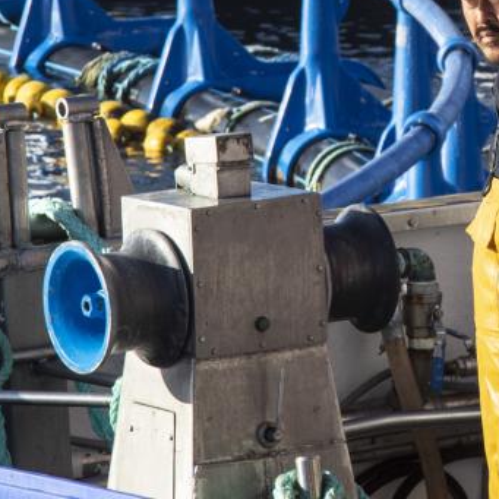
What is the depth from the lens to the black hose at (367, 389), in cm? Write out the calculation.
Edges: (342, 407), (389, 373)
True span parallel to the image plane ≈ 14.3 cm
Span in pixels = sqrt((389 - 342)^2 + (407 - 373)^2) = 58 px
Focal length ≈ 4440 px
Distance from the camera = focal length * true span / span in pixels = 4440 * 14.3 / 58 = 1094.7 cm
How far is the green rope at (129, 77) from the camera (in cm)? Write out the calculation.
Edges: (99, 76), (154, 76)
True span parallel to the image plane ≈ 30.7 cm
Span in pixels = 154 - 99 = 55 px
Distance from the camera = focal length * true span / span in pixels = 4440 * 30.7 / 55 = 2478.3 cm
